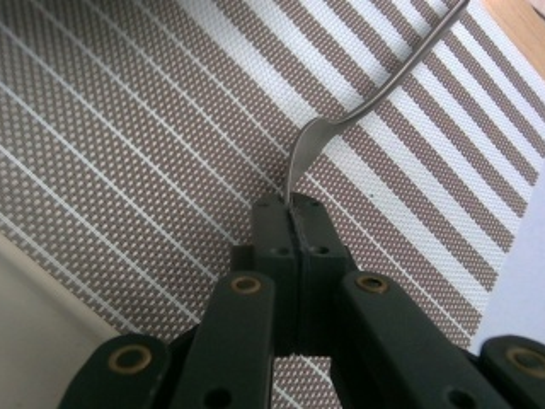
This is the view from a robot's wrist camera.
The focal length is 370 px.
Question: The coarse woven striped placemat at x=147, y=128 and the fork at x=368, y=103: which of them is farther from the lens?
Answer: the fork

Question: The spot at pixel x=515, y=193 and the spot at pixel x=166, y=193: which of them is farther from the lens?
Answer: the spot at pixel x=515, y=193

Question: The spot at pixel x=26, y=266 and the striped mat at x=104, y=128: which of them is farther from the lens?
Answer: the striped mat at x=104, y=128

Question: The spot at pixel x=503, y=172 and the spot at pixel x=397, y=208: which of them is farther from the lens?
Answer: the spot at pixel x=503, y=172

Question: Please give distance of the coarse woven striped placemat at x=147, y=128 from the striped mat at x=104, y=128.
Answer: 12 mm

Question: please estimate depth for the spot at pixel x=152, y=212
Answer: 107 mm

